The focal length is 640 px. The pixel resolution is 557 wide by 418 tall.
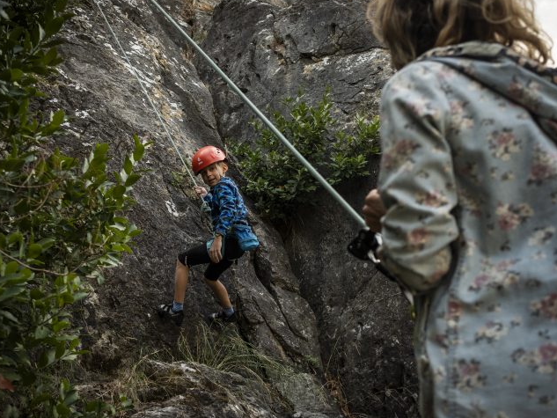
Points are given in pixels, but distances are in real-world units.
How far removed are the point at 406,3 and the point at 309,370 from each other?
4451 millimetres

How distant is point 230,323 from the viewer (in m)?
5.72

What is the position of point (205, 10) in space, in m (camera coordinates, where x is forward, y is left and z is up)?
(10.80, 1.23, 3.35)

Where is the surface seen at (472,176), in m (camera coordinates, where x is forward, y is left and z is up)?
(1.63, -0.49, 0.08)

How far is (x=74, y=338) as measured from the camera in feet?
10.1

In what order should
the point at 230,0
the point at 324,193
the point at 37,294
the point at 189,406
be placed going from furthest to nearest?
1. the point at 230,0
2. the point at 324,193
3. the point at 189,406
4. the point at 37,294

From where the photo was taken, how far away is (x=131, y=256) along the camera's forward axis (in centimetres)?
534

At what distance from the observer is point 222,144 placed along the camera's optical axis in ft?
25.6

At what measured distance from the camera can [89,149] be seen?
574 centimetres

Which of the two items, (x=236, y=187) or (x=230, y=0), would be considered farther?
(x=230, y=0)

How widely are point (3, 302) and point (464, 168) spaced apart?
1921 mm

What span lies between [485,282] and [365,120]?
19.0ft

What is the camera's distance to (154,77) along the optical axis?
779cm

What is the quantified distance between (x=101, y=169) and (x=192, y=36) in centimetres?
722

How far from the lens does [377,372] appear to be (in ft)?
18.9

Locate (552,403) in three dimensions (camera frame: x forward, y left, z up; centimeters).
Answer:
(147, -62, -44)

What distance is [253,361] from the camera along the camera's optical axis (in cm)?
546

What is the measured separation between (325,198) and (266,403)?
2.79 metres

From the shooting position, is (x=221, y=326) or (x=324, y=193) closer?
(x=221, y=326)

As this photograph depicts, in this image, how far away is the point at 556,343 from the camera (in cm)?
148

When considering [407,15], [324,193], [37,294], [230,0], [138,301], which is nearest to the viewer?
[407,15]

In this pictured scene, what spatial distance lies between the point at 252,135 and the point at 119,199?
4.66m
